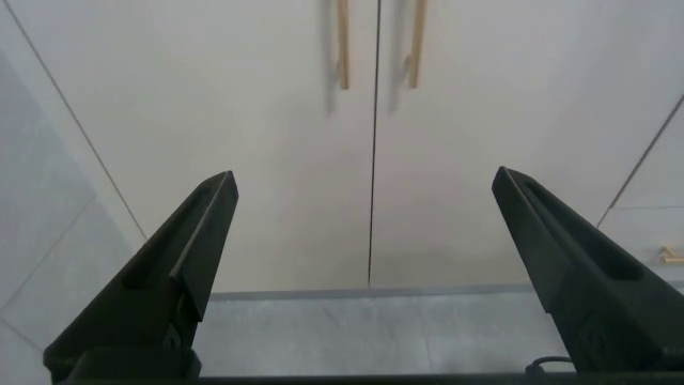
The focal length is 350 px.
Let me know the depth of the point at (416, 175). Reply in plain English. From the viewpoint of this photo, the point at (416, 175) is 0.536 metres away.
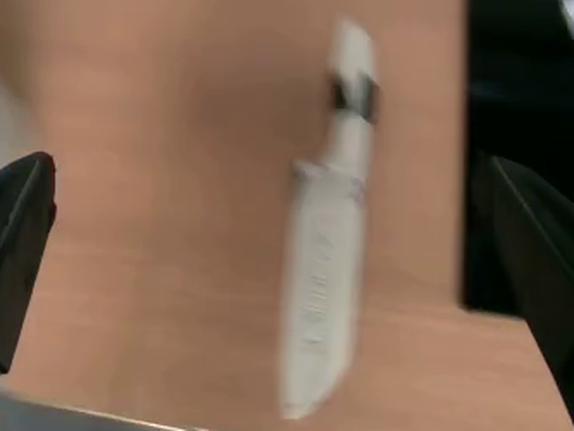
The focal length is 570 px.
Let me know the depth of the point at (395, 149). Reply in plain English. From the viewpoint of this photo, the point at (395, 149) is 0.393 metres away.
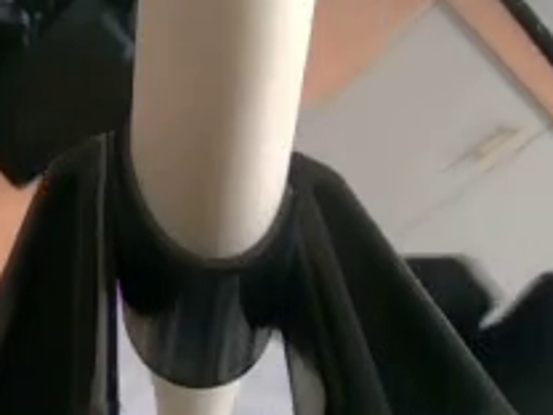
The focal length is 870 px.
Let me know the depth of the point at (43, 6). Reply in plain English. From the viewpoint of this photo, the point at (43, 6) is 0.805 metres away.
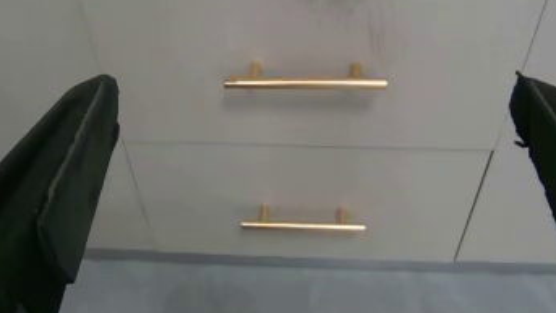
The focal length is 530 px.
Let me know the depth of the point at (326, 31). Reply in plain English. From the viewpoint of this photo, the point at (326, 31) is 0.462 metres away.
